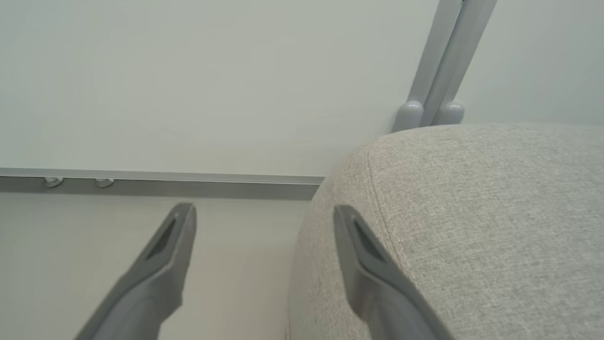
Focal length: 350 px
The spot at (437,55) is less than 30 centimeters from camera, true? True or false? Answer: false
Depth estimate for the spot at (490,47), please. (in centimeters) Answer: about 53.0 centimeters
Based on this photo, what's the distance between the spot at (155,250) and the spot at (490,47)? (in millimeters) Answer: about 572 millimeters
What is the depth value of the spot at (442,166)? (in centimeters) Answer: about 25.3 centimeters
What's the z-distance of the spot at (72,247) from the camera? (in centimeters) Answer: about 53.9 centimeters
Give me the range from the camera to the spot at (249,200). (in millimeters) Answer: about 679 millimeters
